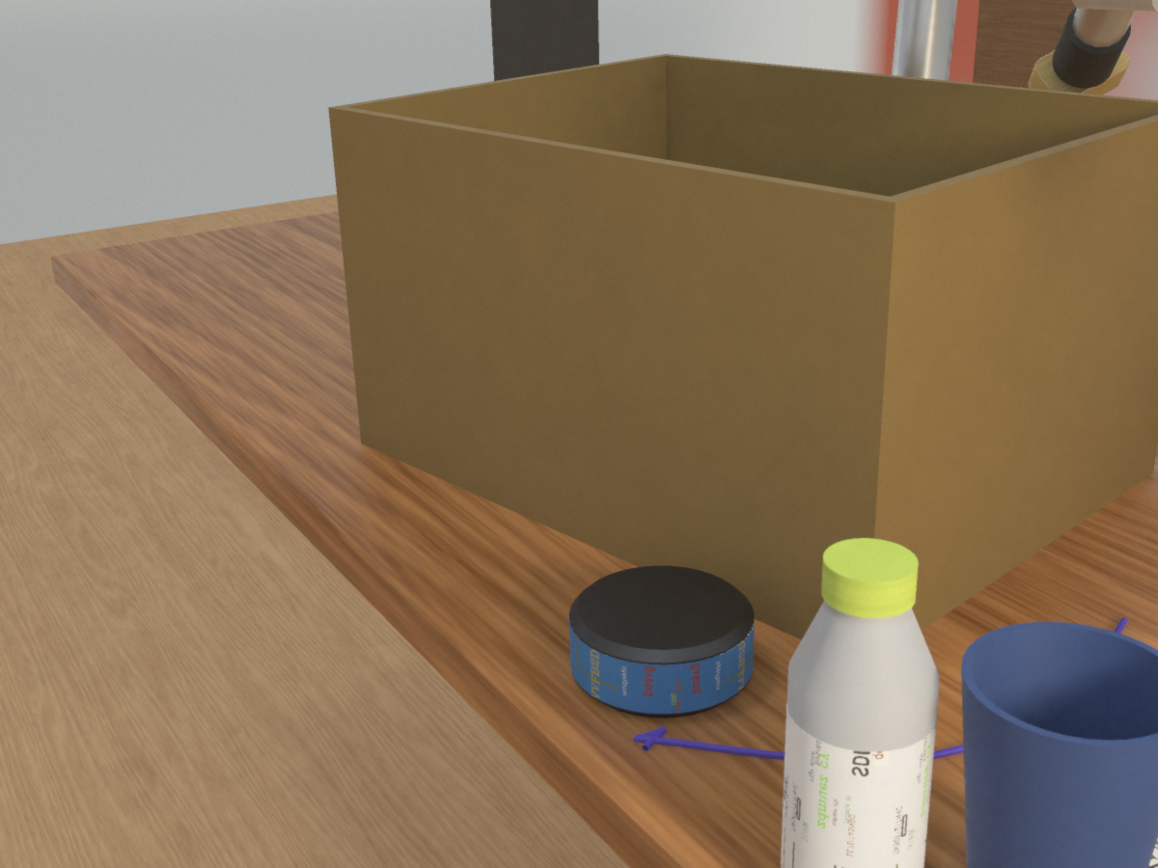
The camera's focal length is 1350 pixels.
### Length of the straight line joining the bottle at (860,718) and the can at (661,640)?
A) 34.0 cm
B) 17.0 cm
B

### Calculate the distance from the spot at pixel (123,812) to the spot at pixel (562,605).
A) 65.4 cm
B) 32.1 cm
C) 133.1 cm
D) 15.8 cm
C

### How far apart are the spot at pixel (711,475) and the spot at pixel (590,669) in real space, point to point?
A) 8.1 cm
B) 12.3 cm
B

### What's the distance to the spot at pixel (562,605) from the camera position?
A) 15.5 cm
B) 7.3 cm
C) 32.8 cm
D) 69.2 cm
D

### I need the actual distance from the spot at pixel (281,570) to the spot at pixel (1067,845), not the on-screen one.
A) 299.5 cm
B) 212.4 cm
B

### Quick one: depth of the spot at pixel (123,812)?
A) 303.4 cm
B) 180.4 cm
B

